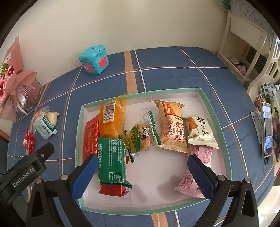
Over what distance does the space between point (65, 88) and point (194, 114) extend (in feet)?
1.424

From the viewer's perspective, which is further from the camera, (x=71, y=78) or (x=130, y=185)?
(x=71, y=78)

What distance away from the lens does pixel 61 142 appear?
0.226 m

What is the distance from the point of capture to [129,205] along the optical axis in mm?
158

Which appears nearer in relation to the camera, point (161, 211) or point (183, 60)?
point (161, 211)

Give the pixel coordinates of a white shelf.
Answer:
[244, 43]

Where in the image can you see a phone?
(267, 129)

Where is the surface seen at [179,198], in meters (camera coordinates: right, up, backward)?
(0.070, -0.143, -0.155)

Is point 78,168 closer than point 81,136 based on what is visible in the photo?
Yes

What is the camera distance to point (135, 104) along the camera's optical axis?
0.251 m

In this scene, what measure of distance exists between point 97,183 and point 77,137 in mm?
104

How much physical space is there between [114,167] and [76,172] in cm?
8.1

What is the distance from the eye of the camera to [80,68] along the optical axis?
1.206ft

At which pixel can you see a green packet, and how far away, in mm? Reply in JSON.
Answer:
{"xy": [112, 160], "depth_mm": 146}

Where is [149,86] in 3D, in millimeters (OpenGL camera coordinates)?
(20, 96, -273)

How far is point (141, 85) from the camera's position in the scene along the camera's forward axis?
0.906 feet

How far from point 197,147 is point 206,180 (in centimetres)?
11.4

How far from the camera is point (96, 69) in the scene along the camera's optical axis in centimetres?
30.6

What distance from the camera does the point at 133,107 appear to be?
24.7 centimetres

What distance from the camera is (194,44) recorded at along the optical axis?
37.0cm
